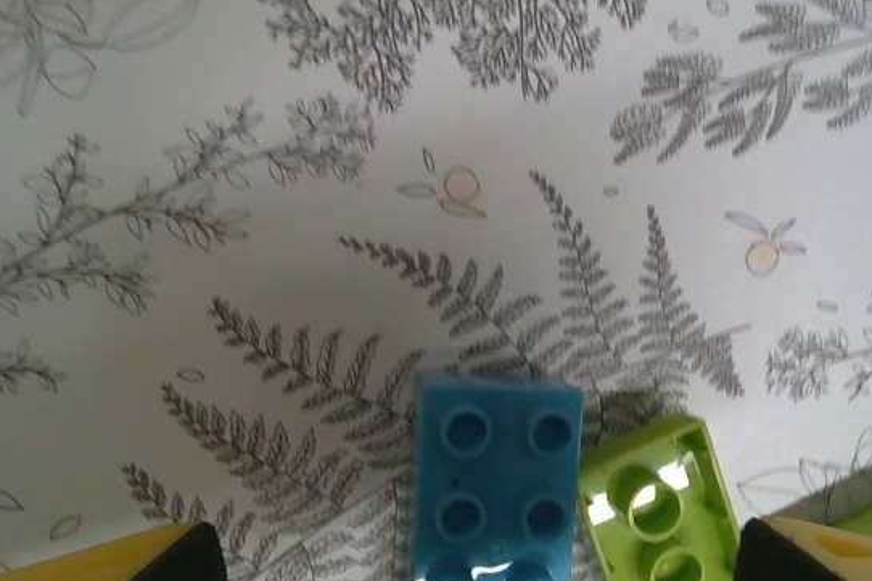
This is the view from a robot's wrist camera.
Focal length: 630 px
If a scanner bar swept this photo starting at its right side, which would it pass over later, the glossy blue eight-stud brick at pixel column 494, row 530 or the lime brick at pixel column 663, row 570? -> the glossy blue eight-stud brick
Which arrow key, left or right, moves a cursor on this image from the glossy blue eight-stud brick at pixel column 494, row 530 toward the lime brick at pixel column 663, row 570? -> right
